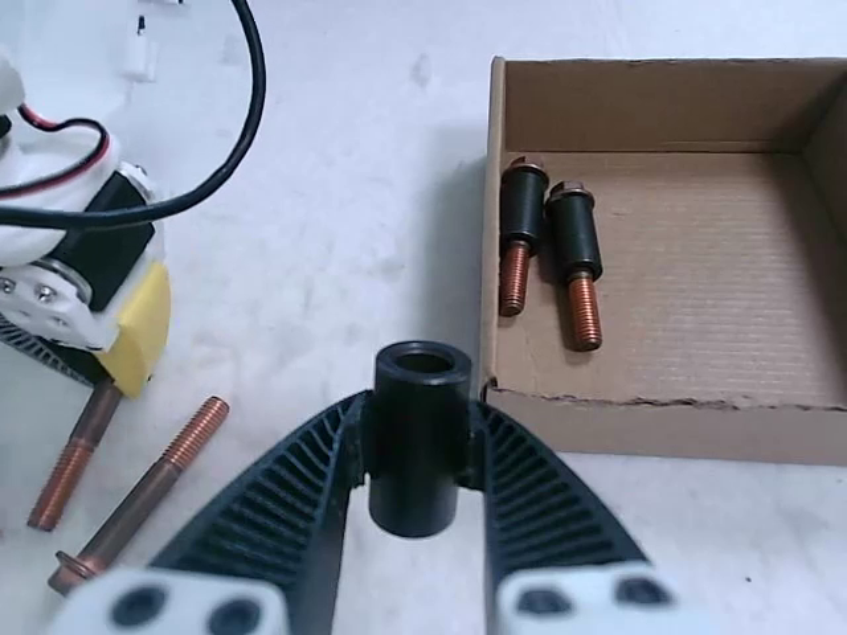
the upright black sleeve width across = 2.2 cm
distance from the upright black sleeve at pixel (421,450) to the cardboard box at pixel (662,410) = 8.7 cm
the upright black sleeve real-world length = 4.2 cm
